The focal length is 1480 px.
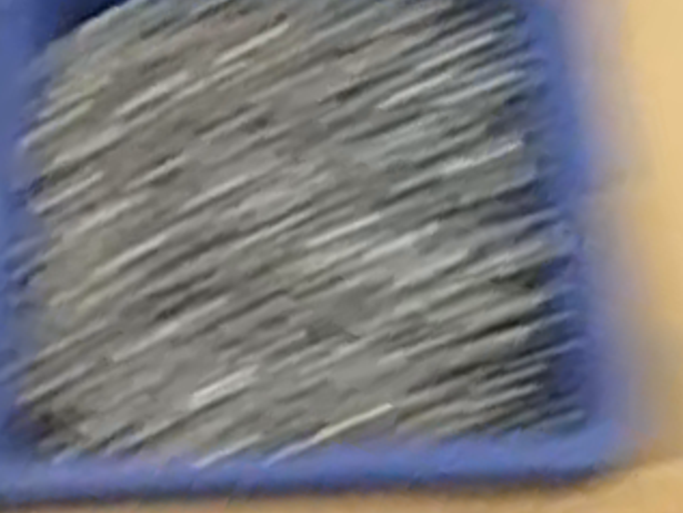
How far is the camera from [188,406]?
27.6cm

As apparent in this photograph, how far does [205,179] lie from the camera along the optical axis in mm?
309

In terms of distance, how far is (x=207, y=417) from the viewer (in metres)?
0.275

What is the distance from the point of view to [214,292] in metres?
0.297

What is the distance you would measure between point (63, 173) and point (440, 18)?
87 millimetres

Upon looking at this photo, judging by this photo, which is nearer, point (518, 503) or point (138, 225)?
point (518, 503)

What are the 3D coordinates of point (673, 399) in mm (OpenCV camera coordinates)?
(68, 29, 310)

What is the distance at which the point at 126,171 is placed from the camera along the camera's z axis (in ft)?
1.006

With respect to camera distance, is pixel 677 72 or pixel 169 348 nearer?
pixel 169 348

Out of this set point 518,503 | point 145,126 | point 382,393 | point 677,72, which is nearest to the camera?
point 518,503

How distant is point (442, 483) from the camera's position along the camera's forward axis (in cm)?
25.7

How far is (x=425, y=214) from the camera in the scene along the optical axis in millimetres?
299

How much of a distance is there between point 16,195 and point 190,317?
44mm

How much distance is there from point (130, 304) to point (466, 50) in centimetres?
9.0

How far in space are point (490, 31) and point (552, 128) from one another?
0.108ft

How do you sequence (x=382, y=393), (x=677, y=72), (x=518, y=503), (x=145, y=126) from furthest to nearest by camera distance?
(x=677, y=72) > (x=145, y=126) > (x=382, y=393) > (x=518, y=503)

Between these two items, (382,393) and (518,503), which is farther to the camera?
(382,393)

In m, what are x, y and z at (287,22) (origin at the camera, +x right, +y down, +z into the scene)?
(-0.012, -0.051, 0.321)

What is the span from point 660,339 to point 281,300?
0.083 meters

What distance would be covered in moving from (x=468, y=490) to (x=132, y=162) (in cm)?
10.2

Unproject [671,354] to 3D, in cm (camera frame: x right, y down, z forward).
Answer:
(7.0, 2.1, 31.8)

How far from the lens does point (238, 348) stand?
28.8 centimetres

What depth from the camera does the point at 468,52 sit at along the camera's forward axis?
0.315m
